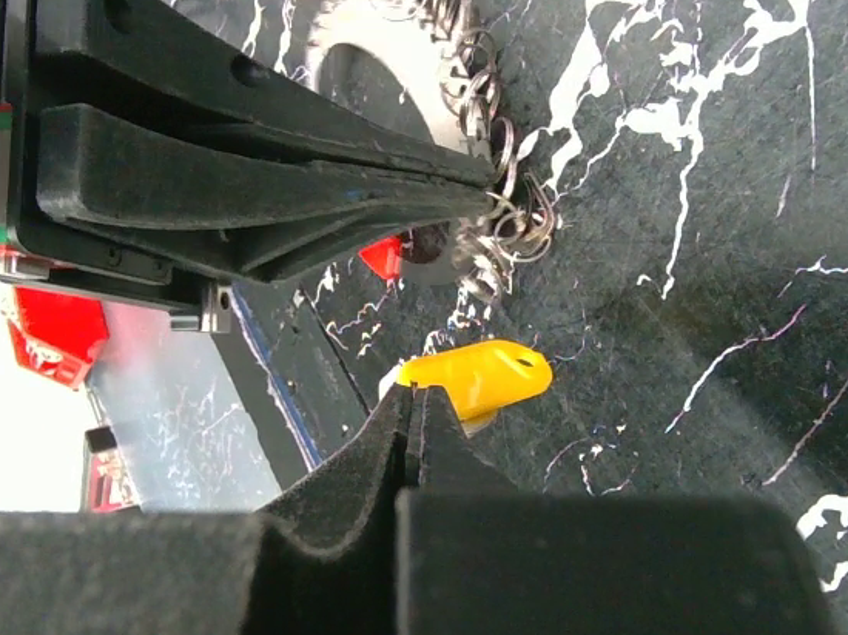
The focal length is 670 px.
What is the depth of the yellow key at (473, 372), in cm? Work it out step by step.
Physical size ~ 1.9 cm
Opposite edges: (467, 347), (485, 419)
Apparent size = sqrt((485 - 467)**2 + (419 - 347)**2) = 74 px
Distance = focal length * physical size / apparent size = 670 * 1.9 / 74 = 17.2 cm
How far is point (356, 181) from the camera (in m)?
0.177
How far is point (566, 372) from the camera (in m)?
0.217
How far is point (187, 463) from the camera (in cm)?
56.3
